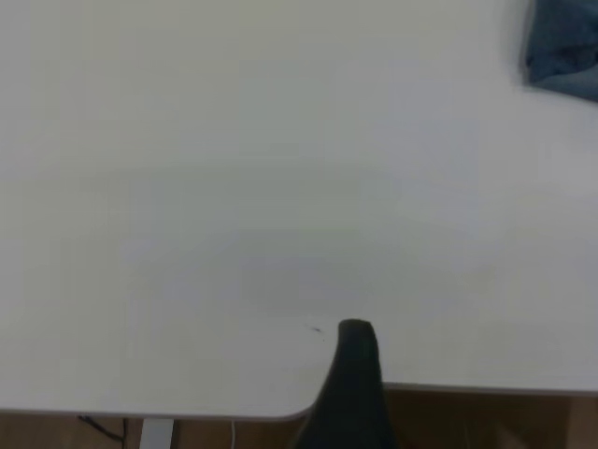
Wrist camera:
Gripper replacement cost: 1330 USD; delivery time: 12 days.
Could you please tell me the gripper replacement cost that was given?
1330 USD
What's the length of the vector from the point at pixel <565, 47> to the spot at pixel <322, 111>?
about 22.3 centimeters
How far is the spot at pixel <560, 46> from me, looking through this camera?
about 51.4 centimeters
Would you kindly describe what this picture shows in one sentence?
A mostly bare white surface is seen from above, with a piece of dark blue material at the upper right, a dark gripper part at the bottom, and a brown area beyond the surface's edge.
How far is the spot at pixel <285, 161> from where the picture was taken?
about 48.6 centimeters
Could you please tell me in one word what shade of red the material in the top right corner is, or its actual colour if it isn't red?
Blue
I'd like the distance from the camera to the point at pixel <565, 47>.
about 51.4 centimeters
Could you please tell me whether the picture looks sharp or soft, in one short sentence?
The picture looks rather soft and slightly blurry.
